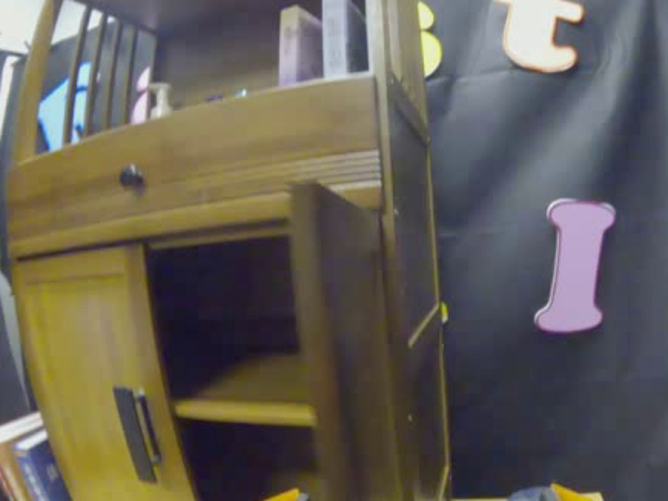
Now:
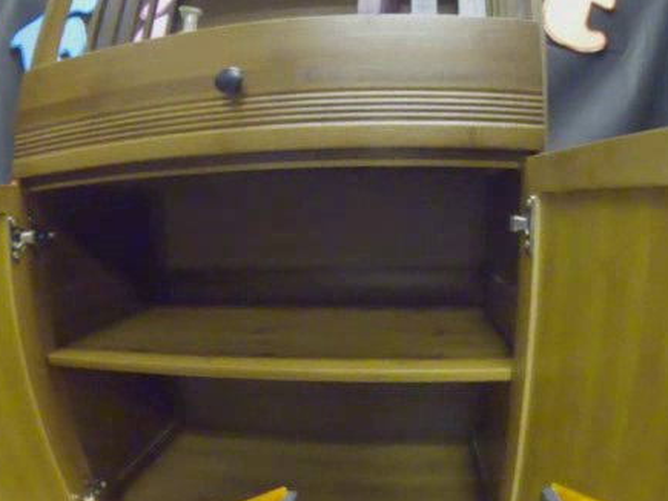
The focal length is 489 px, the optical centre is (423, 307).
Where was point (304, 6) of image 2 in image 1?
[251, 74]
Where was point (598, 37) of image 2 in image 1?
[567, 54]
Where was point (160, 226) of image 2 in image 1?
[162, 281]
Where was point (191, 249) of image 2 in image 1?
[188, 300]
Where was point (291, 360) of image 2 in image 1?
[214, 403]
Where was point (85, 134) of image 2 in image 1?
[50, 223]
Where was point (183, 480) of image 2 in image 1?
out of view
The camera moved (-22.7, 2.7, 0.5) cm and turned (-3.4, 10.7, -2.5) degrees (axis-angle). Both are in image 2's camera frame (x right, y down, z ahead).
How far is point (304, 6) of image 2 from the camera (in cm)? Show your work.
In image 1: (251, 74)
Lens distortion: too large to triangulate
Depth ≈ 72.4 cm
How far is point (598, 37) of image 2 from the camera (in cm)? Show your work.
In image 1: (567, 54)
Lens distortion: too large to triangulate
Depth ≈ 92.5 cm
